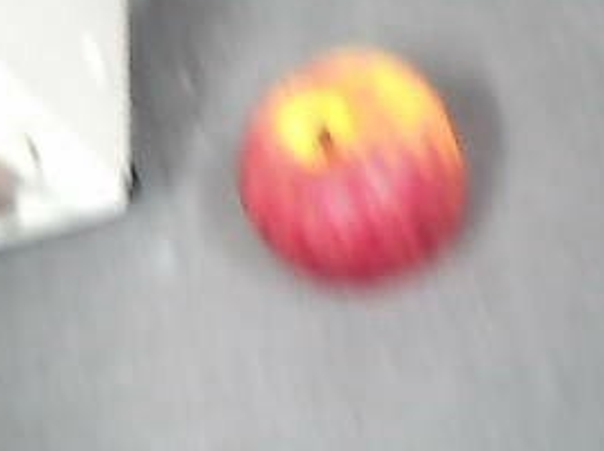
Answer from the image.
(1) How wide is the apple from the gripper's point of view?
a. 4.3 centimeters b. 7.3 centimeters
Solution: b
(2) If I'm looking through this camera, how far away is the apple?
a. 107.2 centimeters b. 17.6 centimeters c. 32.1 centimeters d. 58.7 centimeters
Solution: c
